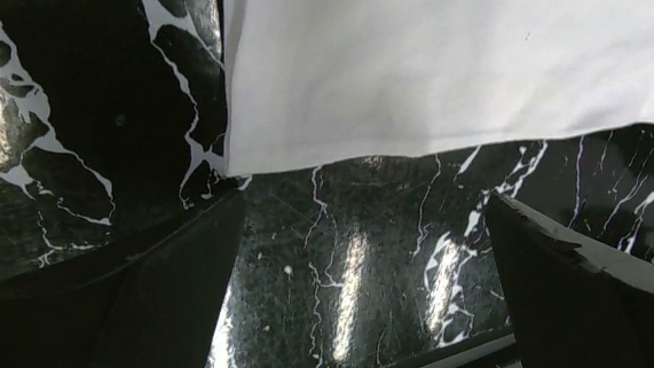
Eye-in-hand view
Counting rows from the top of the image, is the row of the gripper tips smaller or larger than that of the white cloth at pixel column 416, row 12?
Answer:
Larger.
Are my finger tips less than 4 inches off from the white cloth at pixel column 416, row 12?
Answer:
Yes.
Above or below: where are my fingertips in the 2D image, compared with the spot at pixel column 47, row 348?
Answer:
Above.
